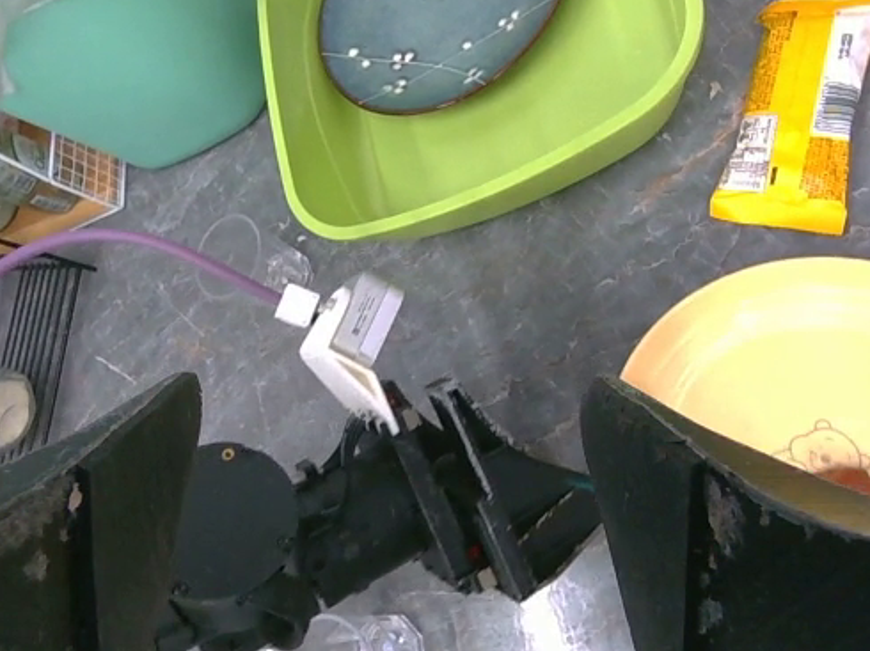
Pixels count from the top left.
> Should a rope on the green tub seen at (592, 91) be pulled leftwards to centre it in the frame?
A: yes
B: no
A
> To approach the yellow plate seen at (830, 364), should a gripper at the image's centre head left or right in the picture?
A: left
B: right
B
